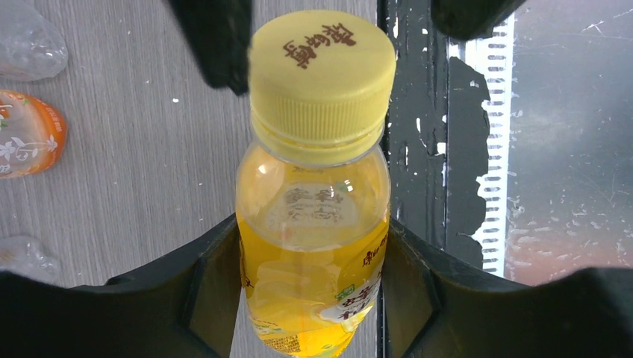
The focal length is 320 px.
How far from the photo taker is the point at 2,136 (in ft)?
0.75

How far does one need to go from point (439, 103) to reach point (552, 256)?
210 mm

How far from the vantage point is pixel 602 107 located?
33.0 centimetres

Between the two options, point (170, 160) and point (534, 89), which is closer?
point (170, 160)

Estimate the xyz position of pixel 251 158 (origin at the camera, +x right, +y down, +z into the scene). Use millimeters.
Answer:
(-18, -6, 89)

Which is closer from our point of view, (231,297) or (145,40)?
(231,297)

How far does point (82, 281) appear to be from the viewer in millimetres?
309

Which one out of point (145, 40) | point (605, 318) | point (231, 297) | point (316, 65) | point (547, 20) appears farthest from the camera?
point (547, 20)

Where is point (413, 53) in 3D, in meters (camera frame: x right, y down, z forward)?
(0.094, -0.122, 0.310)

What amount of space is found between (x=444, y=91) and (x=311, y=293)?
27.5 centimetres

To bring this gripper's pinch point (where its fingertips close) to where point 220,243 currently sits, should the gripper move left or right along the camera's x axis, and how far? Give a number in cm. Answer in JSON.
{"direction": "left", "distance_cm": 2.8}

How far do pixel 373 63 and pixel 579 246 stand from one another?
1.346ft

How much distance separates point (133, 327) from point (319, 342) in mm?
95

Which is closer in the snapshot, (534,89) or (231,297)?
(231,297)

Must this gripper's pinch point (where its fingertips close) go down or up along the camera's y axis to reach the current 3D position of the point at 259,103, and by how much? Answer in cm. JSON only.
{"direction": "up", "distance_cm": 3.4}

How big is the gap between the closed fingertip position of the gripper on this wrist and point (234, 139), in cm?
18.2

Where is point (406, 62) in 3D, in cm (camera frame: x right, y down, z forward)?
(8.7, -11.4, 31.0)

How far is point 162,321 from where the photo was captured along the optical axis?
0.07 meters

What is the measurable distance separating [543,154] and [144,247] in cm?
41.4

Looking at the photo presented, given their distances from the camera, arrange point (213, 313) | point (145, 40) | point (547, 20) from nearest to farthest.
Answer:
1. point (213, 313)
2. point (145, 40)
3. point (547, 20)

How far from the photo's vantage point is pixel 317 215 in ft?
0.29

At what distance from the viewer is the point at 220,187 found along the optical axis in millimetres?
310

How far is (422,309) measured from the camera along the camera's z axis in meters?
0.08

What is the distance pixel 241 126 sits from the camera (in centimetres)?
30.5

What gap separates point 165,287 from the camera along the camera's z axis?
0.07 metres

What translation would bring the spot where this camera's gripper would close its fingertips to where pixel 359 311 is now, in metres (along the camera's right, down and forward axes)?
(0.020, 0.034, -0.022)

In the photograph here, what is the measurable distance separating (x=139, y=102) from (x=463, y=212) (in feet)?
1.09
